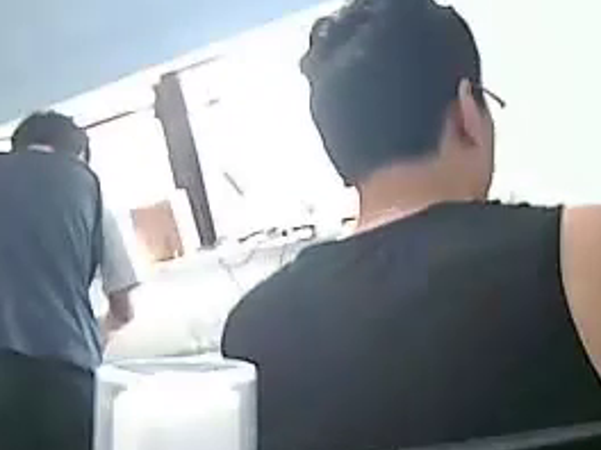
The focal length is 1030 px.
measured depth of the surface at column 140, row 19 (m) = 2.85
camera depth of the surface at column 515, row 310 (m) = 0.88
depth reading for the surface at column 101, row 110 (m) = 3.01
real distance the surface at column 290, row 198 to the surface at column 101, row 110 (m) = 0.68
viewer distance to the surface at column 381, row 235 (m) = 0.97
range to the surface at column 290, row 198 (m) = 2.73
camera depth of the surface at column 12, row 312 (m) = 1.97
